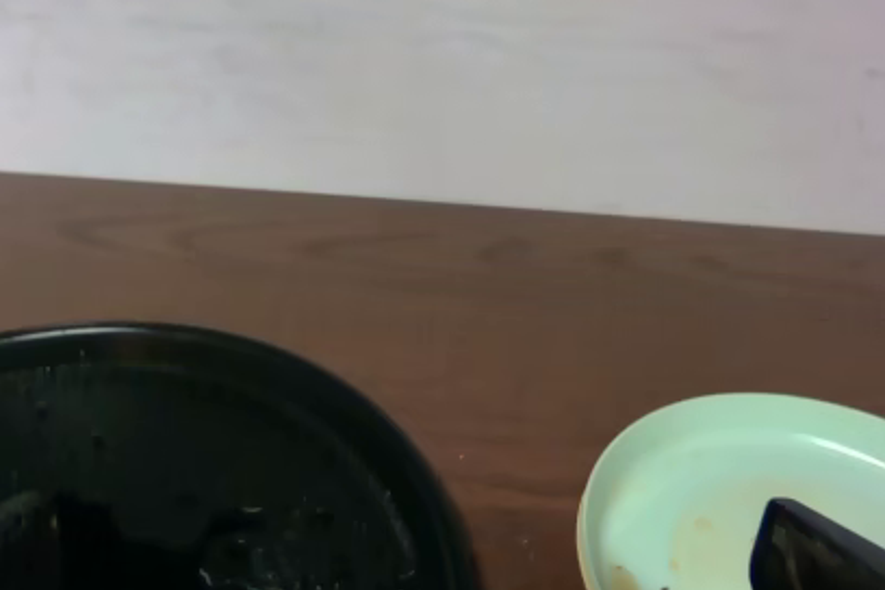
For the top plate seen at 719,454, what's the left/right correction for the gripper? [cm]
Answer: 15.0 right
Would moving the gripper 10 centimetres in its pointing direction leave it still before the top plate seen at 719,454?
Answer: yes
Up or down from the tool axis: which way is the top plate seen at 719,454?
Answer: down
